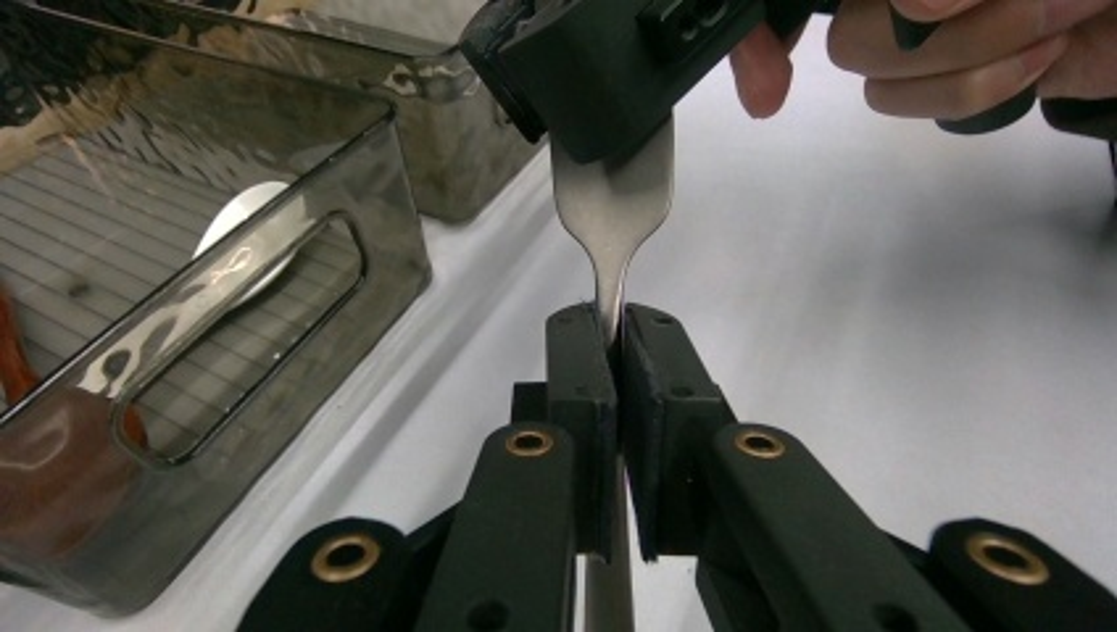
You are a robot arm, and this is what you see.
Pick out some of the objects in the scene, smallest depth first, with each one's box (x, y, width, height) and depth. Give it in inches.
- brown wooden utensil: [0, 284, 148, 274]; 4.8 in
- clear gray plastic bin: [0, 3, 429, 611]; 8.8 in
- clear gray plastic bin: [34, 0, 503, 224]; 9.1 in

